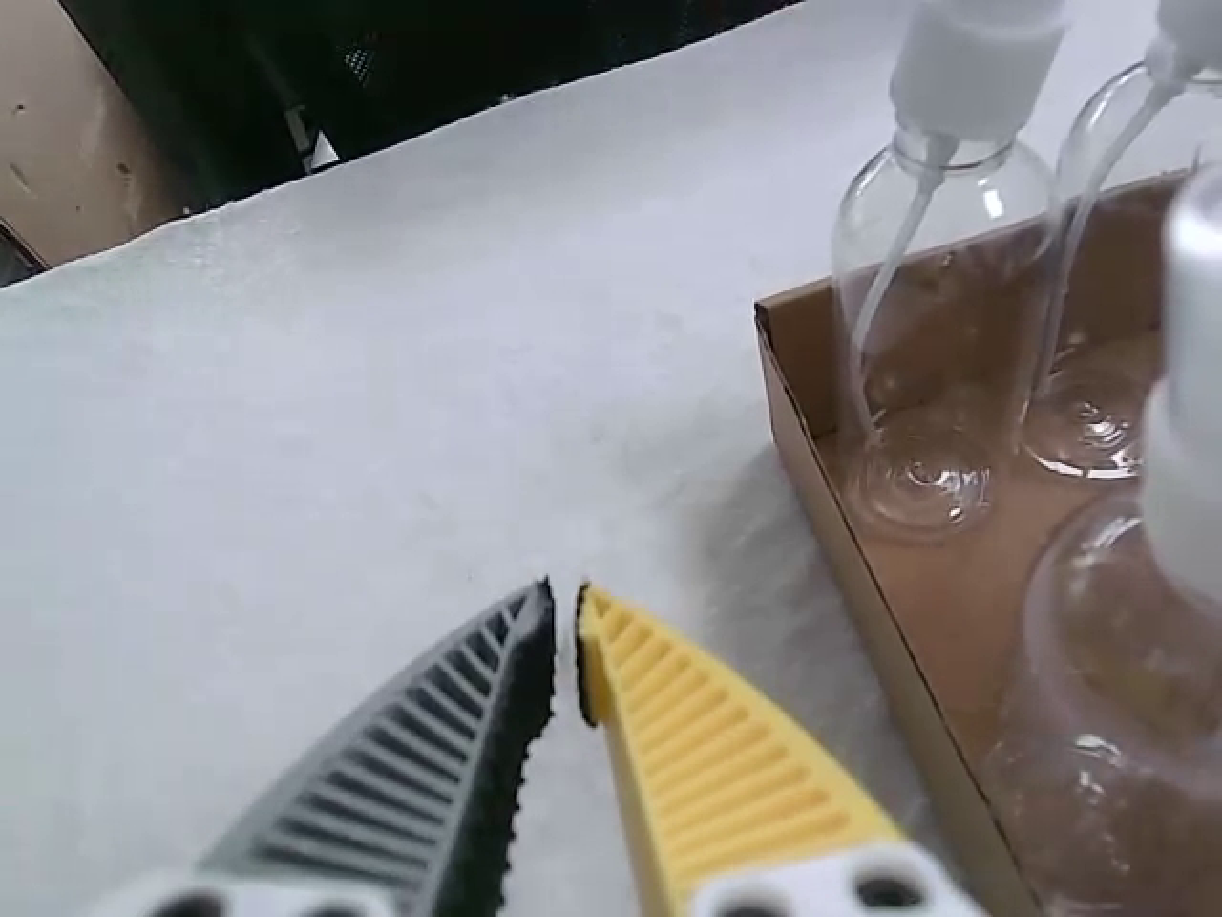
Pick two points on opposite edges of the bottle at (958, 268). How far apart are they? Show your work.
Actual size ≈ 4.3 cm
Edge pixels: (834, 264), (1046, 272)
Size in the image = √((1046 − 834)² + (272 − 264)²) = 212 px
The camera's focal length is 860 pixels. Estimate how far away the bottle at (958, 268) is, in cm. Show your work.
Depth = focal length × actual size ÷ size in the image = 860 × 4.3 ÷ 212 = 17.4 cm
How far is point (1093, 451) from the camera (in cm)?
22.0
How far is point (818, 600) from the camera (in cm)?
21.3
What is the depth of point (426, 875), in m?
0.080
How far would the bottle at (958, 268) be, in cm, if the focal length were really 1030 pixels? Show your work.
Depth = focal length × actual size ÷ size in the image = 1030 × 4.3 ÷ 212 = 20.9 cm
